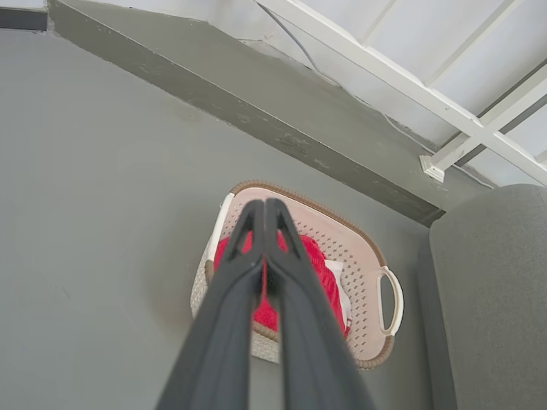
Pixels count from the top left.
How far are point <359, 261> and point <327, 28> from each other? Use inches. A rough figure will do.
Just about 20 inches.

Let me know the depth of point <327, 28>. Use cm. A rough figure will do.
Looks like 73 centimeters.

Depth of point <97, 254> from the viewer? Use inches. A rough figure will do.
19 inches or so.

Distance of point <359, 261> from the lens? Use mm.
The depth is 593 millimeters.

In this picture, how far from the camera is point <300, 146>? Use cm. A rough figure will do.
I'd estimate 81 centimeters.

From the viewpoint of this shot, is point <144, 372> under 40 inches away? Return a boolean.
true

